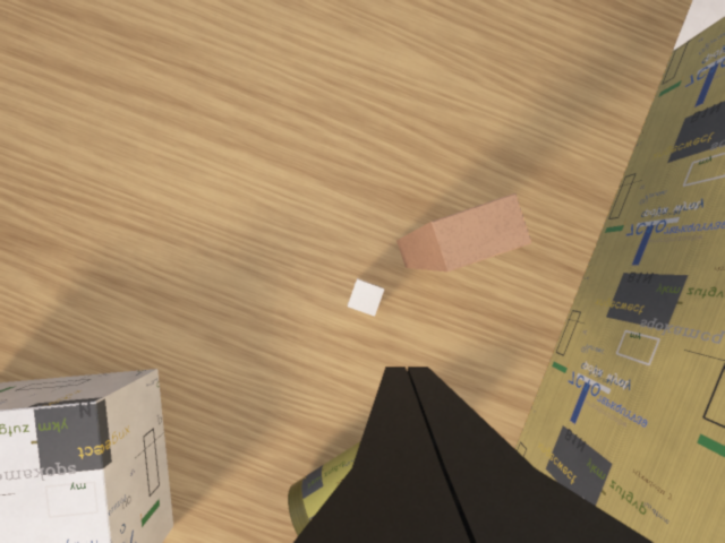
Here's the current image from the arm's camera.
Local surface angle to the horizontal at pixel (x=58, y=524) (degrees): 0°
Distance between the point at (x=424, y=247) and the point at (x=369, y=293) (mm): 102 mm
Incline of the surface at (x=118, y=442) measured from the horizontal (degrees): 90°
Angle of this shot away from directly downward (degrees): 2°
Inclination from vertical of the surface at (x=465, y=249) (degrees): 90°
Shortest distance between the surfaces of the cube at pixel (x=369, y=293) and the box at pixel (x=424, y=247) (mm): 30 mm
